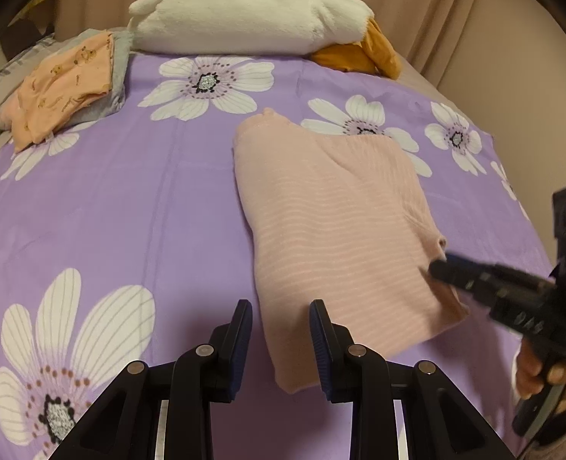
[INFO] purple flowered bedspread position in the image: (130, 213)
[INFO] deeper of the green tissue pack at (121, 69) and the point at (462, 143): No green tissue pack in this image.
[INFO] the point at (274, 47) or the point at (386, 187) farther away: The point at (274, 47).
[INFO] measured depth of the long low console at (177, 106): No long low console visible.
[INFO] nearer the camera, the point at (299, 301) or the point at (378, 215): The point at (299, 301).
